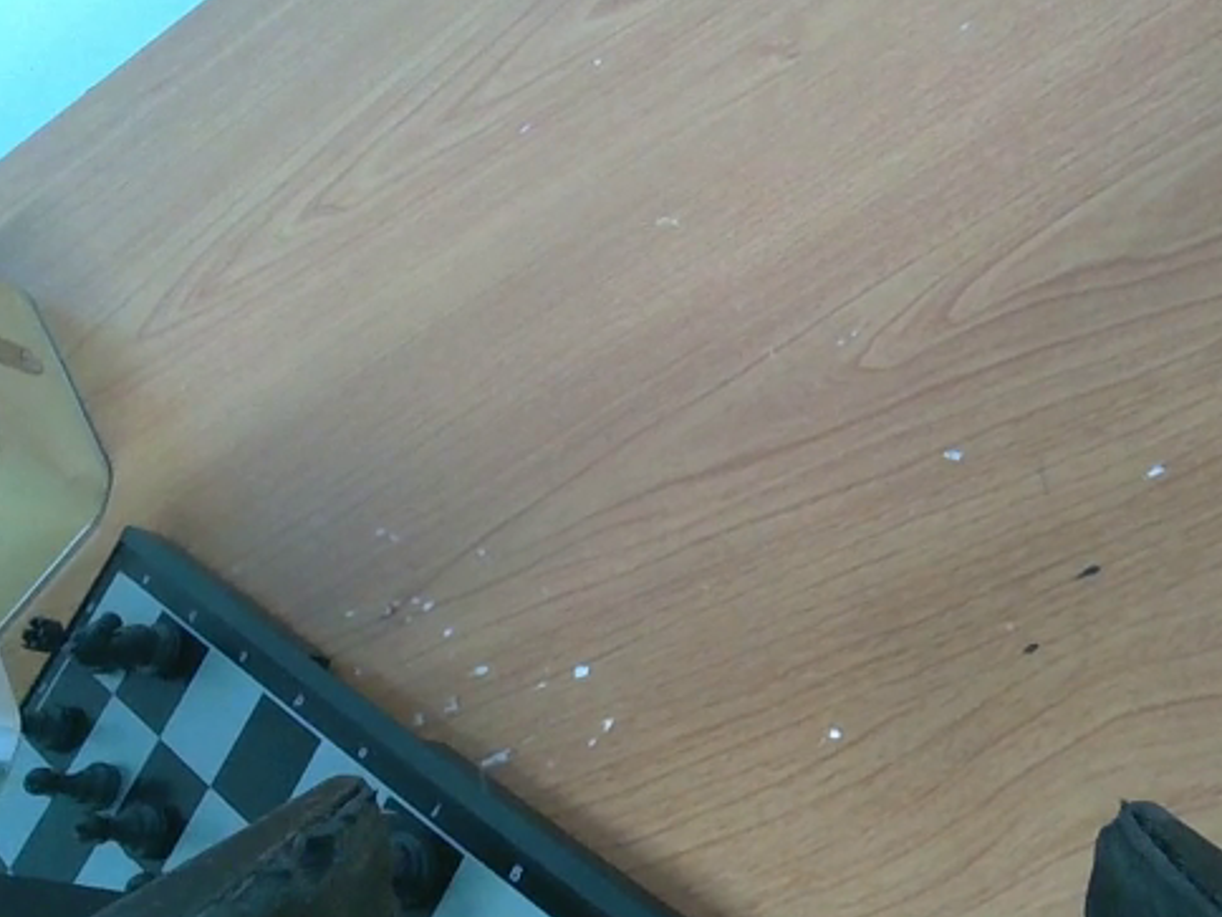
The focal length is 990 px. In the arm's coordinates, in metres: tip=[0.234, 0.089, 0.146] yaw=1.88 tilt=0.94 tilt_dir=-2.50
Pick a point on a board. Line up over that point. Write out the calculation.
Board: at (223, 738)
Spot straight below the gripper: (1019, 871)
Error right in the picture: about -0.230 m
Error up in the picture: about 0.040 m
Picture right, in the arm's axes = (cos(yaw), sin(yaw)) = (cos(1.88), sin(1.88)) = (-0.304, 0.953)
Picture up, in the arm's axes = (-sin(yaw), cos(yaw)) = (-0.953, -0.304)
Move = error right * picture right + error up * picture up = -0.230 * (-0.304, 0.953) + 0.040 * (-0.953, -0.304) = (0.032, -0.231) m
Goal = tip + move = (0.234, 0.089) + (0.032, -0.231) = (0.266, -0.142) m
Length of the move = sqrt(0.032^2 + (-0.231)^2) = 0.233 m
Lined up before moving (within 0.02 m)? 0.233 >= 0.02, so no
